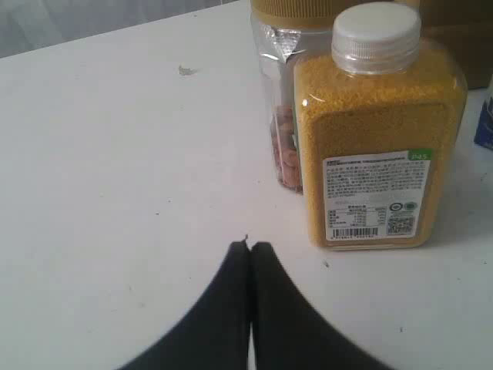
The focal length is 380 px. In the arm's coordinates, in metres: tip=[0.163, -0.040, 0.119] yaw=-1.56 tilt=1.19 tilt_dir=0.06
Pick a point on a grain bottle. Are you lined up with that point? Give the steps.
Grain bottle: pixel (377, 146)
Spot straight below the gripper: below the image
Offset right in the image ≈ 0.064 m
Offset up in the image ≈ 0.088 m
Image right, in the arm's axes = (cos(yaw), sin(yaw)) = (cos(-1.56), sin(-1.56)) = (0.011, -1.000)
Image up, in the arm's axes = (-sin(yaw), cos(yaw)) = (1.000, 0.011)
Move = offset right · image right + offset up · image up = 0.064 · (0.011, -1.000) + 0.088 · (1.000, 0.011) = (0.089, -0.063) m
Goal = tip + move = (0.163, -0.040) + (0.089, -0.063) = (0.252, -0.103) m
Length of the move = √(0.089² + (-0.063)²) = 0.109 m
Lined up (within 0.02 m)? 0.109 ≥ 0.02, so no
